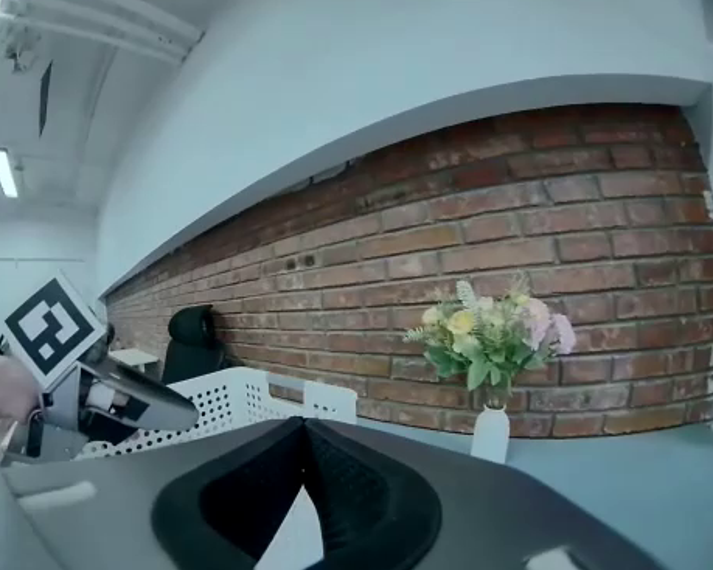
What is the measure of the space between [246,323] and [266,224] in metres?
0.37

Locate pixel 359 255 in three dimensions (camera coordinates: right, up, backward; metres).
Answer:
(0.009, 0.074, -0.594)

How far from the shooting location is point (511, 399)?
17.05 inches

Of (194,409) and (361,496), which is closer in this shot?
(361,496)

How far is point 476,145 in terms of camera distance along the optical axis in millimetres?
474

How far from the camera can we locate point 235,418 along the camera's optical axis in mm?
338

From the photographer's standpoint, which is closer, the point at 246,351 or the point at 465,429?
the point at 465,429

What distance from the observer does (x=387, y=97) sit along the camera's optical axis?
416mm

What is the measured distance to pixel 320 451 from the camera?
8.3cm

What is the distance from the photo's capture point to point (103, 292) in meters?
2.06

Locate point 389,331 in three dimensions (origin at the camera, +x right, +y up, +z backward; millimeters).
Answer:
(79, -109, -559)

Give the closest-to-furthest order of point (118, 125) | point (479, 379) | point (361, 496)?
point (361, 496) < point (479, 379) < point (118, 125)

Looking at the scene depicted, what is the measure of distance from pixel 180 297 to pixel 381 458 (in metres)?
1.35

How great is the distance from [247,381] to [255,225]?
0.59 meters

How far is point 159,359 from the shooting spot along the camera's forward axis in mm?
1237

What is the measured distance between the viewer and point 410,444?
7.9cm

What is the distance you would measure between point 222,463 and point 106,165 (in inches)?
157.47

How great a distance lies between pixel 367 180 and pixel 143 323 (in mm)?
1990

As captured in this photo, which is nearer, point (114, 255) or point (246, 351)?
point (246, 351)

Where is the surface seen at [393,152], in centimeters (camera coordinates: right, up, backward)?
(10.1, 32.4, -55.5)

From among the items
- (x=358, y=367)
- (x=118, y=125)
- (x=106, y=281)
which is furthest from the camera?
(x=106, y=281)

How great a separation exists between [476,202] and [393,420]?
0.53 metres

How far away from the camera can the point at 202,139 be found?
0.74 meters
